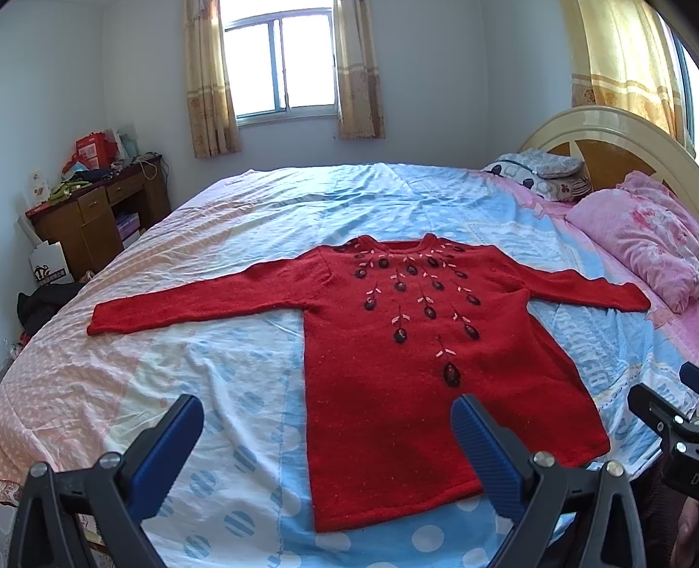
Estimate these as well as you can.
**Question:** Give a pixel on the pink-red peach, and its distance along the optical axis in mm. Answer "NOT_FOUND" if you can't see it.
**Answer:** NOT_FOUND

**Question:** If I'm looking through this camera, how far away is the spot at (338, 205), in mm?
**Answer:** I'd estimate 785 mm.

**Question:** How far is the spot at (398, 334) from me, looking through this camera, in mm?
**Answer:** 339 mm, roughly.

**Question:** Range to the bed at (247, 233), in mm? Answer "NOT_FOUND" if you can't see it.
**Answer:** The depth is 649 mm.

